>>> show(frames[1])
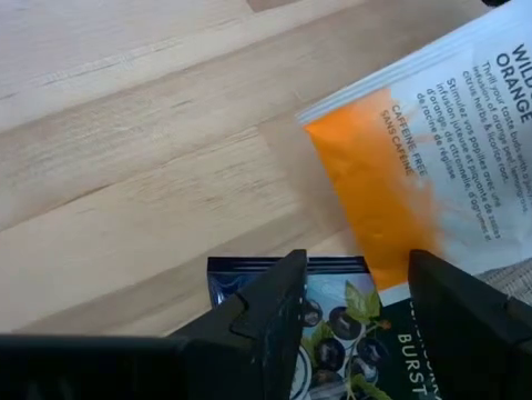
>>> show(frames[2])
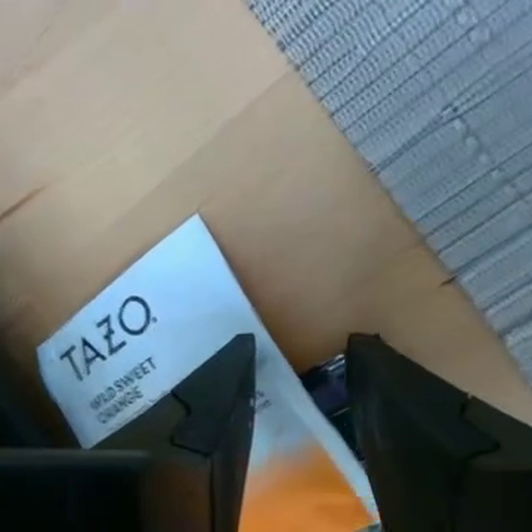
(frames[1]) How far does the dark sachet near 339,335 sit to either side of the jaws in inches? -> left by 0.1
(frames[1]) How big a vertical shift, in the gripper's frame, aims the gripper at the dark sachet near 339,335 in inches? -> down by 0.7
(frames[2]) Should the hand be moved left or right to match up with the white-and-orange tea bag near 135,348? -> left
